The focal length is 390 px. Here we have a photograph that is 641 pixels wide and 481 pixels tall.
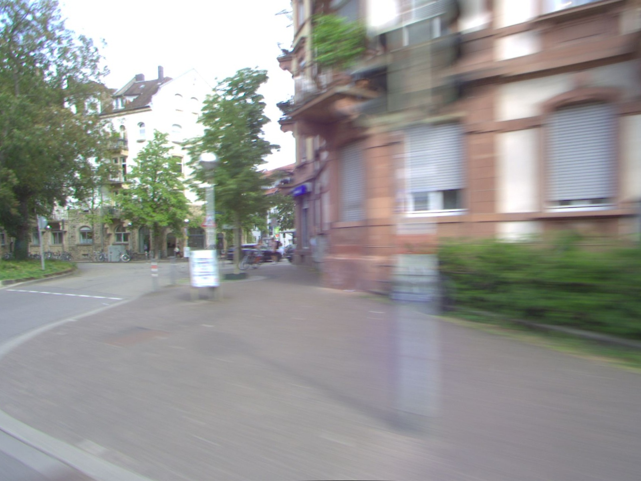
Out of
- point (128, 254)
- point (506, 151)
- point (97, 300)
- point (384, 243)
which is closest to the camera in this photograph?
point (506, 151)

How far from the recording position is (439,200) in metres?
9.15

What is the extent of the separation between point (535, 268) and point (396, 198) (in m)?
4.11

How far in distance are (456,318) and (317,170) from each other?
49.1ft

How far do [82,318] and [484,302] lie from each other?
805cm

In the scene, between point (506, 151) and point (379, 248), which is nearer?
point (506, 151)

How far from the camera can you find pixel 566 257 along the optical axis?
5.09 m

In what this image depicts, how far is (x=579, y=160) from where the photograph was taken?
7.54m

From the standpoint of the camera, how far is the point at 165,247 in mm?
44144

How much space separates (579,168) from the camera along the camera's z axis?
7547 millimetres

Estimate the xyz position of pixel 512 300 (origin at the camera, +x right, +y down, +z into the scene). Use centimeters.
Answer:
(279, 84, 554)

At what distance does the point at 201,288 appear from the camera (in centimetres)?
1235

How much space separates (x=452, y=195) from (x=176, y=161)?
111 feet

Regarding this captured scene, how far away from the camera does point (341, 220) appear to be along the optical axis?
1090 centimetres

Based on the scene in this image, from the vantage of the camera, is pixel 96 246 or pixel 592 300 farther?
pixel 96 246

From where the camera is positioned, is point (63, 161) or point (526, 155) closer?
point (526, 155)

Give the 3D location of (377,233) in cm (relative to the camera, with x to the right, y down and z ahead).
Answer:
(139, -17, 943)

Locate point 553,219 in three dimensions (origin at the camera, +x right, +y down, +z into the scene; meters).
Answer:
(4.64, -0.41, 7.53)

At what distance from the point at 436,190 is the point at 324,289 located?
3.84 meters

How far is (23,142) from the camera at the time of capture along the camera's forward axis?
17.5 metres

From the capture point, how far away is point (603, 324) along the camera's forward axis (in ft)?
14.9

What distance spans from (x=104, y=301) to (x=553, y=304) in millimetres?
10779

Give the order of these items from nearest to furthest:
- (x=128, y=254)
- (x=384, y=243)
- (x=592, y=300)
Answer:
(x=592, y=300) < (x=384, y=243) < (x=128, y=254)
